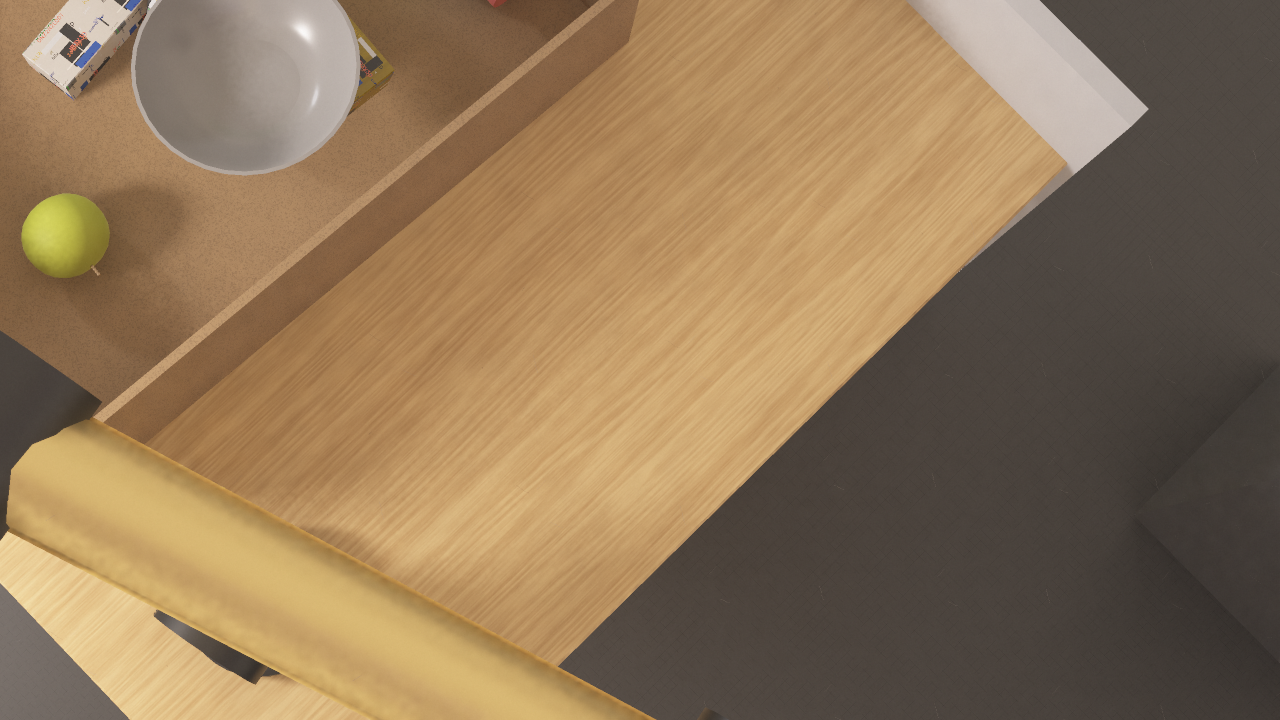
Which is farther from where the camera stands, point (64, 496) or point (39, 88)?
point (39, 88)

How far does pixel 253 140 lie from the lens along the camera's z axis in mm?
1612

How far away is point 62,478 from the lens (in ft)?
3.354

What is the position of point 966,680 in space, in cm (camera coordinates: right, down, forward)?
(35.7, 35.1, 236.0)

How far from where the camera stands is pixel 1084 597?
2384 mm

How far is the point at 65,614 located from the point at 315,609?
0.683 meters

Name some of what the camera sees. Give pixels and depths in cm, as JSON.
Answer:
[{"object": "bowl", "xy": [245, 79], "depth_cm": 162.2}]

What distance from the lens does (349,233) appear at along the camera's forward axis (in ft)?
5.252

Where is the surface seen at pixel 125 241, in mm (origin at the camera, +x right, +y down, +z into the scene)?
(-409, -94, 1712)

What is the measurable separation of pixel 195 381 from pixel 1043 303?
112.5 cm

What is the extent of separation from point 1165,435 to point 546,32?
0.998 metres

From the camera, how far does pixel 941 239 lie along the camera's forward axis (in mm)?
1770

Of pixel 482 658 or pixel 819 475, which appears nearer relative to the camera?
pixel 482 658

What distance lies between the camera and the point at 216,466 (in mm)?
1694

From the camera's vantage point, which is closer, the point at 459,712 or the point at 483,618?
the point at 459,712

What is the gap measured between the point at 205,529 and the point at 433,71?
0.781 meters

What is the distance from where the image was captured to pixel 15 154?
5.629 feet

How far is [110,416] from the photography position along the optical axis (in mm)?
1525
